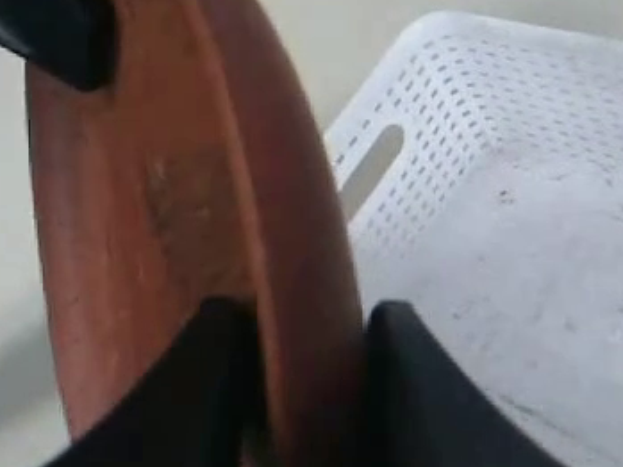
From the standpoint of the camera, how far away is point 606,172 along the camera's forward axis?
0.384 meters

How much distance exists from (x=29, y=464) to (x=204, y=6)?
0.411 metres

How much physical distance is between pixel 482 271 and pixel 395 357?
0.974ft

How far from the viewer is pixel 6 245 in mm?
573

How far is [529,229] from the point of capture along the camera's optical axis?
39.0 centimetres

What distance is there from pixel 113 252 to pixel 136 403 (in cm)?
12.9

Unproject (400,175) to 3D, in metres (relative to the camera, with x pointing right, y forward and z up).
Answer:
(0.040, 0.391, 0.026)

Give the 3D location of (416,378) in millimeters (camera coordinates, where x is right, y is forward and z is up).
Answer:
(11, 95, -15)

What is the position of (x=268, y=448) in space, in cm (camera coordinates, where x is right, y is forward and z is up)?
(-0.5, 9.6, -2.3)

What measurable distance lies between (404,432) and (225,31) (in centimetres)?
5.0

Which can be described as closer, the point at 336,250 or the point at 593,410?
the point at 336,250

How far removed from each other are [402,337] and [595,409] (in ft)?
0.848

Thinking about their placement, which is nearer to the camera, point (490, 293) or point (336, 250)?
point (336, 250)

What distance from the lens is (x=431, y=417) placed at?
87mm

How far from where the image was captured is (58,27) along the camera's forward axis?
0.557 feet

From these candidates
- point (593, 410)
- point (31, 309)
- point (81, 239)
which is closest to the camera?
point (81, 239)

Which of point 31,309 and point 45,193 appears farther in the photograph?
point 31,309

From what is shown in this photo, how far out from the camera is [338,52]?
0.513 meters

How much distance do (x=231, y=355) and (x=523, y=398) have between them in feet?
0.904

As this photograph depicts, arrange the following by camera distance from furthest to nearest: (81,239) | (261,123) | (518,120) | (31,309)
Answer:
(31,309) → (518,120) → (81,239) → (261,123)

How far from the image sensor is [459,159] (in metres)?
0.409

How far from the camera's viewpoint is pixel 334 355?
99 mm

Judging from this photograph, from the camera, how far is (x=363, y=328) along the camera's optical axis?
0.106 meters
